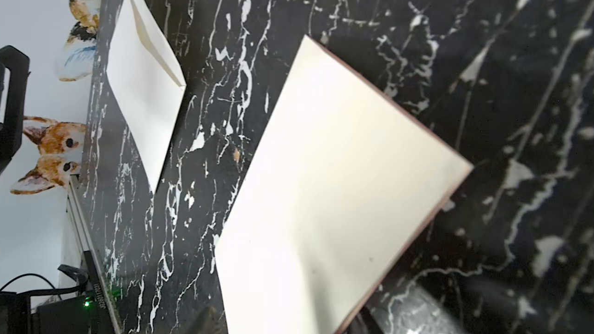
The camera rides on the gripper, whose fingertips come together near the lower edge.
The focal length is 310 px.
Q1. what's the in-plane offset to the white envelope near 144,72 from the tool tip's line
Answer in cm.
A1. 14.1 cm to the left, then 0.9 cm up

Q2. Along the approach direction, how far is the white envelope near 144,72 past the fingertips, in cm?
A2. 24.3 cm

